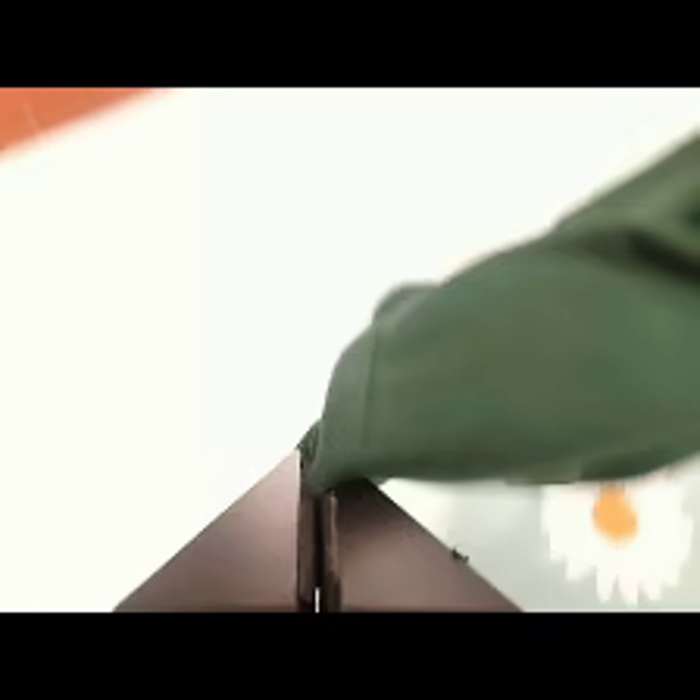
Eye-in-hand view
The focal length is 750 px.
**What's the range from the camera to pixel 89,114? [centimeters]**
The camera is 71.6 centimeters from pixel 89,114.

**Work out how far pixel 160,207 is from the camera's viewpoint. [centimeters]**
It's about 68.3 centimeters away.

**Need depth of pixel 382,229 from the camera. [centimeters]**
Roughly 69.1 centimeters.

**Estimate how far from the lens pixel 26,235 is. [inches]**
Estimated at 26.2 inches.

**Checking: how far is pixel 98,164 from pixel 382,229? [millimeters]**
It's about 270 millimeters.

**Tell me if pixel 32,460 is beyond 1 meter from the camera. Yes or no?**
No

